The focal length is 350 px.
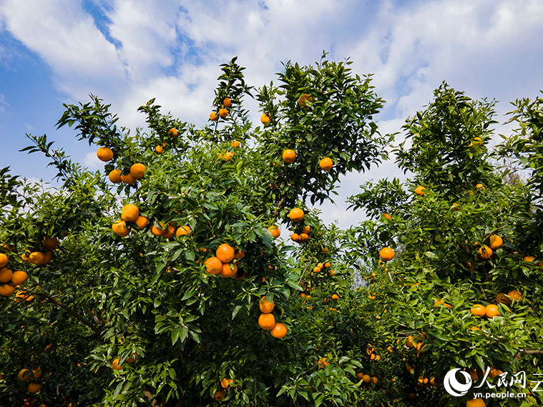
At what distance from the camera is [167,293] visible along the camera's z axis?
8.47 feet

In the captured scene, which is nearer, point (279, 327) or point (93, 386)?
point (279, 327)

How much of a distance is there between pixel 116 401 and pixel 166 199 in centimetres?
144

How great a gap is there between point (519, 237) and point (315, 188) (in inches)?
68.0

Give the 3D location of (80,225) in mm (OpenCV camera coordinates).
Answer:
(-1583, 184, 2918)

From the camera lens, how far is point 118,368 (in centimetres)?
258

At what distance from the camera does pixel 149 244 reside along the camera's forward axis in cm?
295

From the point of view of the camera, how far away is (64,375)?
421cm

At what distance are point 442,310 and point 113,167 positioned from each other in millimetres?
2696

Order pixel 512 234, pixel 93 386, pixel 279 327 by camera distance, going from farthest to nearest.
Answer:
pixel 93 386, pixel 512 234, pixel 279 327

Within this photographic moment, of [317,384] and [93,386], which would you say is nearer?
[317,384]

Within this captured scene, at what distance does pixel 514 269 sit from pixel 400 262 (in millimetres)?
1149

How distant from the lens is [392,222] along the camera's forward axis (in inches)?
124

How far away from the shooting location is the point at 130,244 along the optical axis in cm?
292

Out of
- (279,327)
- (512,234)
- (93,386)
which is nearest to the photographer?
(279,327)

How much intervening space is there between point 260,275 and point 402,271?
4.67ft

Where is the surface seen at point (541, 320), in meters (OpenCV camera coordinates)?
(1.80, 0.77, 2.27)

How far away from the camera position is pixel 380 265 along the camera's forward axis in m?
5.58

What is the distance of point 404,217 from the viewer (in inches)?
138

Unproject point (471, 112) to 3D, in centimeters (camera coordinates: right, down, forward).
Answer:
(206, -93, 353)

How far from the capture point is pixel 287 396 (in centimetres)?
280

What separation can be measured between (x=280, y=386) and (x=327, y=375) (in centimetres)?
51
